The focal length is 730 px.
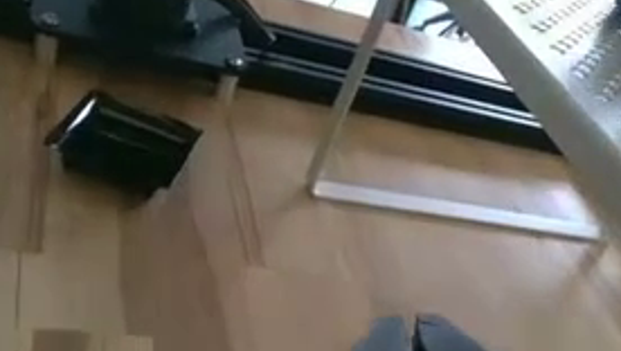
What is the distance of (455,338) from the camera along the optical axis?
0.308 feet

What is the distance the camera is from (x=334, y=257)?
1.222ft

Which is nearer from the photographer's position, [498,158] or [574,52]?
[574,52]

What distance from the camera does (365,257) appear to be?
15.02 inches

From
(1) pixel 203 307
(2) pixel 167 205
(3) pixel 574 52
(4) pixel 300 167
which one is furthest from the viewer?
(4) pixel 300 167

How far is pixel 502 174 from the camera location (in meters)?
0.518

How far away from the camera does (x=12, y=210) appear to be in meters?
0.321

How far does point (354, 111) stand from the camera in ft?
1.690

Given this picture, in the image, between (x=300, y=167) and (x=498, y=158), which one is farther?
(x=498, y=158)

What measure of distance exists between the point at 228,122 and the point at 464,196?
158 mm

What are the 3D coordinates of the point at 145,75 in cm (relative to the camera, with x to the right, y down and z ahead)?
(-10.0, -6.0, 45.4)

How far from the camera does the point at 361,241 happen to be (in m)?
0.391

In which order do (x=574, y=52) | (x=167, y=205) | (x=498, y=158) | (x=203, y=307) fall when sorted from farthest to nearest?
1. (x=498, y=158)
2. (x=167, y=205)
3. (x=203, y=307)
4. (x=574, y=52)

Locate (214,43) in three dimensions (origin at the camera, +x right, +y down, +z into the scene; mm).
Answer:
(-59, -81, 464)

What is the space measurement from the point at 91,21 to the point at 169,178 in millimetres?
129

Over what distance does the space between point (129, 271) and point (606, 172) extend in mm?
204

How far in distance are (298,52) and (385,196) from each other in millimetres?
153

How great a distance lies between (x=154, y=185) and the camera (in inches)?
14.07

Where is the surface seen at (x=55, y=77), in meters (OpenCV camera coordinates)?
(-0.143, -0.054, 0.420)

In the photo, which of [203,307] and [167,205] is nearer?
[203,307]

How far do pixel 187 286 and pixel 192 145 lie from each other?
8.5 cm

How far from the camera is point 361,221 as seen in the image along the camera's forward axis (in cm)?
40.8

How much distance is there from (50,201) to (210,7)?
8.08 inches
